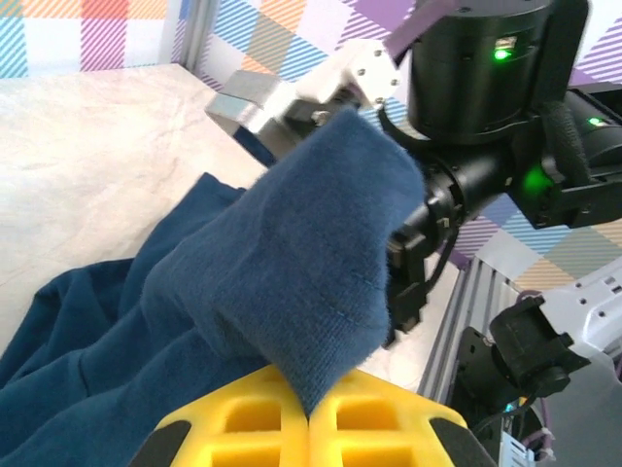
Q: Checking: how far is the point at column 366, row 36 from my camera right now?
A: Around 0.667 meters
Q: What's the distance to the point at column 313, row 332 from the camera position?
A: Around 0.073 meters
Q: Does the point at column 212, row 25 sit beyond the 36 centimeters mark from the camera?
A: Yes
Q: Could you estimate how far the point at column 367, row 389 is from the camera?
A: Around 0.073 meters
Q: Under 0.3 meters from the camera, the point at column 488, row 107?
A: Yes
